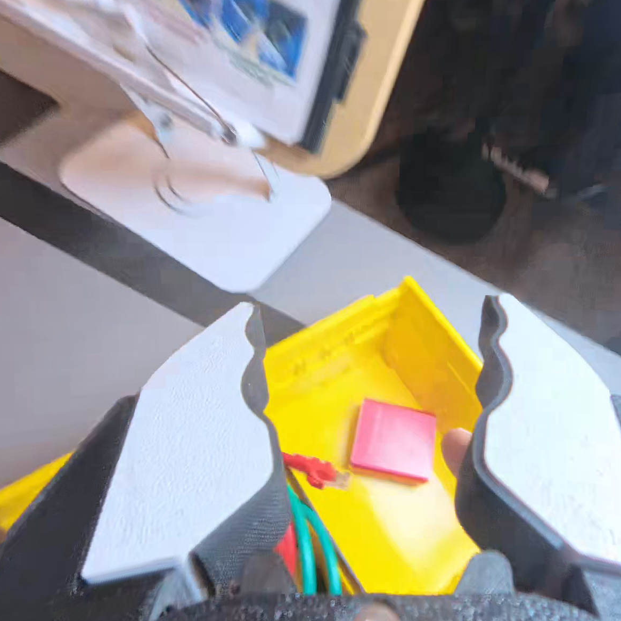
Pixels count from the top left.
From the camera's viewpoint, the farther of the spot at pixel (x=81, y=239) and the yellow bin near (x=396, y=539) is the spot at pixel (x=81, y=239).
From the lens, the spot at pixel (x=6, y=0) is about 12 in away.
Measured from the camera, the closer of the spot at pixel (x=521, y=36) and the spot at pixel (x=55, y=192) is the spot at pixel (x=55, y=192).
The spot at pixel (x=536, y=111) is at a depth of 65 in.
